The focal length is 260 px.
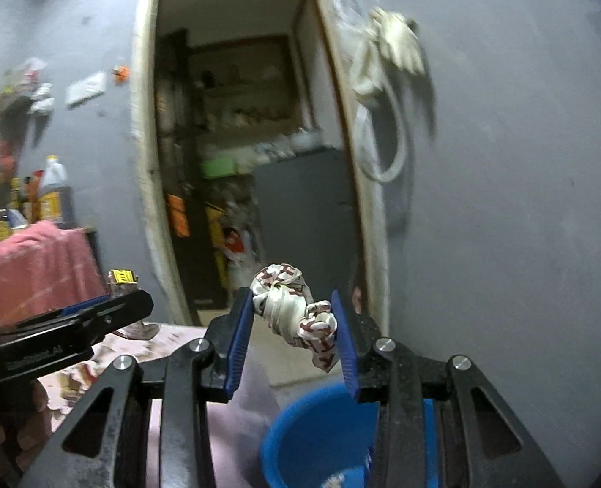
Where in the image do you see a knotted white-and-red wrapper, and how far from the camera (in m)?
(294, 313), 0.114 m

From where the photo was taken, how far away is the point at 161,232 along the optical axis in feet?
2.449

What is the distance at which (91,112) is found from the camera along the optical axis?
0.584 m

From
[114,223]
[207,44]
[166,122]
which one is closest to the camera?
[114,223]

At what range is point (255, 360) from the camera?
436 mm

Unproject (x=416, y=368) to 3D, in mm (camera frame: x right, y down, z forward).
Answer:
(35, 38, 67)

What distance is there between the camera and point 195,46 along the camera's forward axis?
1604 millimetres

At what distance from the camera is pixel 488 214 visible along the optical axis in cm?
47.7

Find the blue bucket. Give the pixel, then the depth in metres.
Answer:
[307,440], 0.356 metres

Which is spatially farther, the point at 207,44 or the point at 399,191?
the point at 207,44

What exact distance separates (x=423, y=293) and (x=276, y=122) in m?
1.713

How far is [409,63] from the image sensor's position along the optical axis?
0.487 meters

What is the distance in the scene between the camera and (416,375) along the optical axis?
0.064 metres

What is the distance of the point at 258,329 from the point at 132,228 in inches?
35.42

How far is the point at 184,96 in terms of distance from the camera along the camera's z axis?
136.2cm

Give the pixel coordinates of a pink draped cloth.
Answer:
(40, 267)

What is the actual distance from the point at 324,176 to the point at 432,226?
602 millimetres

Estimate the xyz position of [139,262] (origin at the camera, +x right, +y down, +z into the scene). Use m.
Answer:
(-0.525, 0.066, 0.731)

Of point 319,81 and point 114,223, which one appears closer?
point 114,223

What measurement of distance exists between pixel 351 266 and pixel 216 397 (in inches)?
48.79
